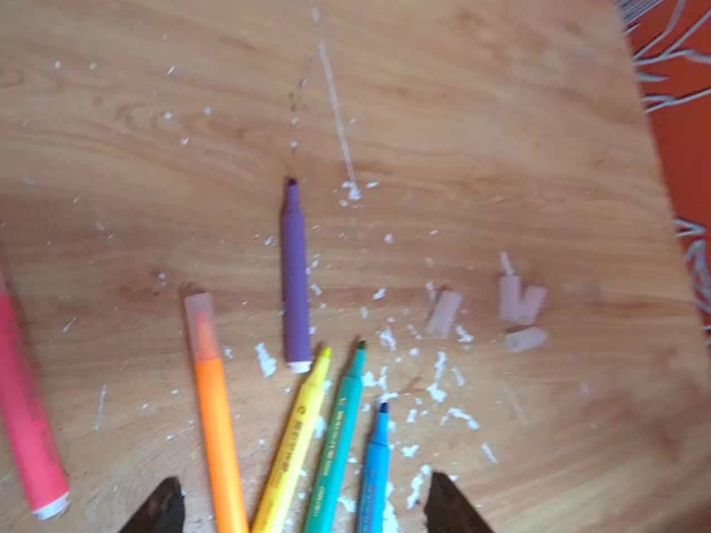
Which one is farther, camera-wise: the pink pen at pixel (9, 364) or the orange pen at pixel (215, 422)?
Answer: orange pen
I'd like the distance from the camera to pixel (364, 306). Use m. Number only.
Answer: 0.280
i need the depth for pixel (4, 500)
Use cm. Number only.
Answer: 14.3
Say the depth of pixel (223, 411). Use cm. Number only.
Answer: 19.7
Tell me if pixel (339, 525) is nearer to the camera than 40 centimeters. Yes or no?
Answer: yes
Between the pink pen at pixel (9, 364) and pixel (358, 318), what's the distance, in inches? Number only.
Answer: 8.0
